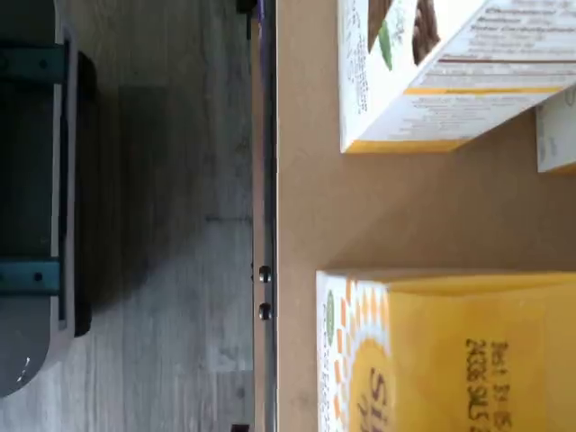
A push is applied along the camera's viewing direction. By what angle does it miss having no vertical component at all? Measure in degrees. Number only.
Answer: 84
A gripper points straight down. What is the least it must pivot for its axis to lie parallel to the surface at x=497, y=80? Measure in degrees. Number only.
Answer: 0
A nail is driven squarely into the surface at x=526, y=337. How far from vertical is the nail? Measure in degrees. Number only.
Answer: 6
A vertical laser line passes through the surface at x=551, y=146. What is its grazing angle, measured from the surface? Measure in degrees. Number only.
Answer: 1
